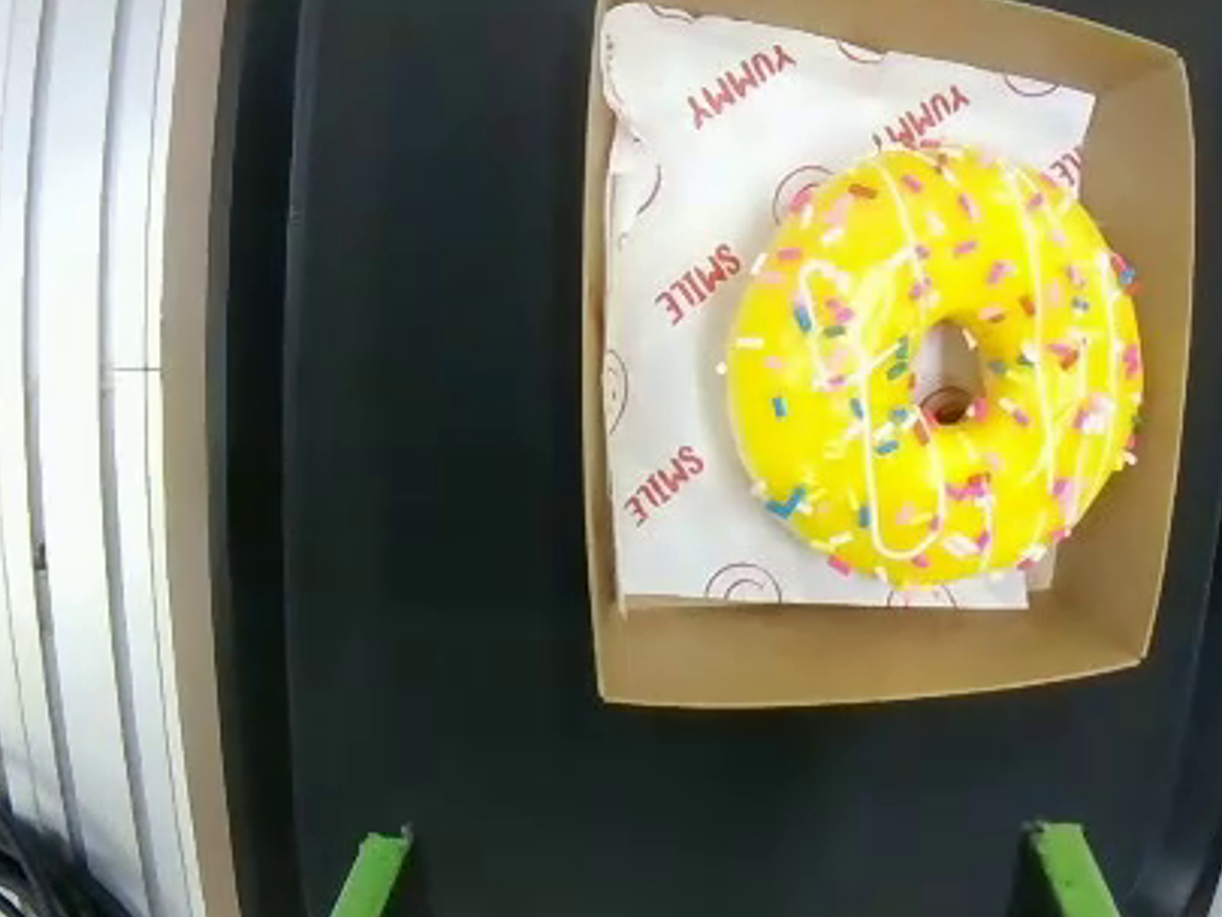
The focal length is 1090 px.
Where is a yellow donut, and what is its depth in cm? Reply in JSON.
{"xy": [936, 236], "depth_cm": 20.3}
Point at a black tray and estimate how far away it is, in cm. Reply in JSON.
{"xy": [689, 894], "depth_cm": 26.9}
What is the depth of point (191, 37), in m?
0.199
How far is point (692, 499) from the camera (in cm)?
24.0
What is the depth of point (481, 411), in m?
0.235
